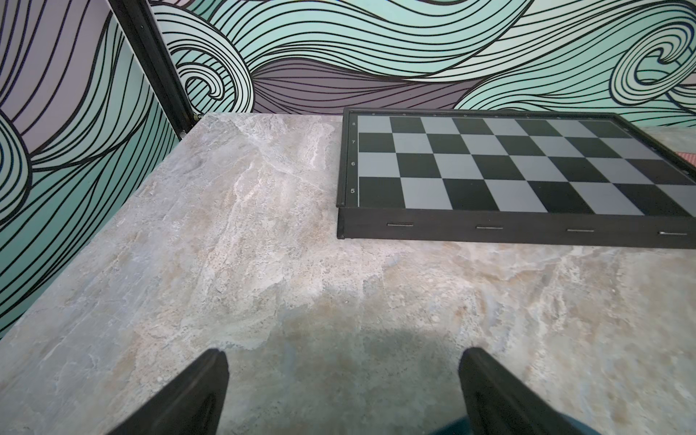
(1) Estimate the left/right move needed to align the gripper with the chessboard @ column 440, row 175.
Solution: Right 9.4 cm
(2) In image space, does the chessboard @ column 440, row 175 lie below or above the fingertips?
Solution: Above
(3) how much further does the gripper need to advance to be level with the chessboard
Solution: ~16.8 cm
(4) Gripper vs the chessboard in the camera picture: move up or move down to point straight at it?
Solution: Up
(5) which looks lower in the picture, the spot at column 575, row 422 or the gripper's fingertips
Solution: The spot at column 575, row 422
